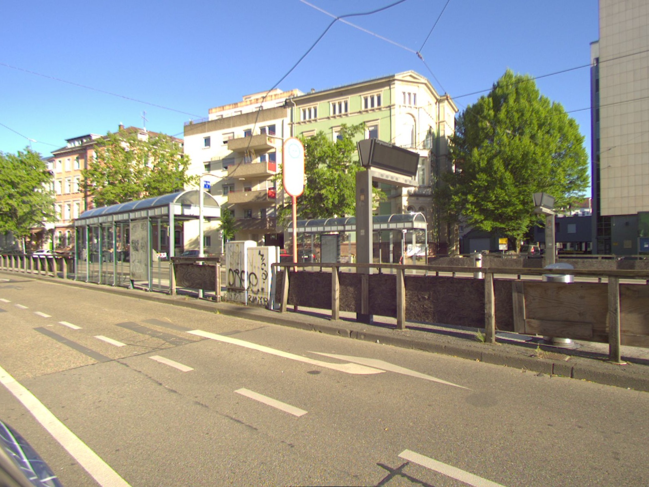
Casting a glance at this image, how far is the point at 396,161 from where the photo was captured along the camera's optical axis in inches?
302

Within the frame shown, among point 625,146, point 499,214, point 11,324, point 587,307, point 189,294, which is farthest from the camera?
point 625,146

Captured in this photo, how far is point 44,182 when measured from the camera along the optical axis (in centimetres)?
5795

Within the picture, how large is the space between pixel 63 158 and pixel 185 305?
6366 centimetres

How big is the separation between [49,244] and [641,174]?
74.5m

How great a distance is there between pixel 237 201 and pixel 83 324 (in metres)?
35.0

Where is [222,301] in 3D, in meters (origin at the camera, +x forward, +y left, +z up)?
(10.04, 2.51, -1.39)

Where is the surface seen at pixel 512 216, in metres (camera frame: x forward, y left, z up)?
(33.62, -15.89, 2.18)

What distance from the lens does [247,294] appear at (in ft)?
30.2

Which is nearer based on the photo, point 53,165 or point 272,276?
point 272,276

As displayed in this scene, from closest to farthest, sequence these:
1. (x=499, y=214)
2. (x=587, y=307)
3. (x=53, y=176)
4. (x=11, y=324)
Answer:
(x=587, y=307), (x=11, y=324), (x=499, y=214), (x=53, y=176)

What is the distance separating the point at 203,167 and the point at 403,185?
139 feet

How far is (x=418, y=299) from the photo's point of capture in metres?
6.23

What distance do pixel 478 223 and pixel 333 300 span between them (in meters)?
29.0

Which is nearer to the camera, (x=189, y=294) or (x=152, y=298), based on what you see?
(x=152, y=298)

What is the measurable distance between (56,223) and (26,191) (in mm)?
8500

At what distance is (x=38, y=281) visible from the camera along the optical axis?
1918 centimetres

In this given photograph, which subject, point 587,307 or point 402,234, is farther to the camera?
point 402,234

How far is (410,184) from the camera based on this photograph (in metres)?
8.08

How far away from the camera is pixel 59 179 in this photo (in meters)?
61.5

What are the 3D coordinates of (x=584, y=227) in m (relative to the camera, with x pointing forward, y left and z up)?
(61.90, -40.59, 2.49)

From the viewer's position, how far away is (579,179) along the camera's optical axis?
32184mm

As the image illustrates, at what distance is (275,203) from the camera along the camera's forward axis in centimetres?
4159
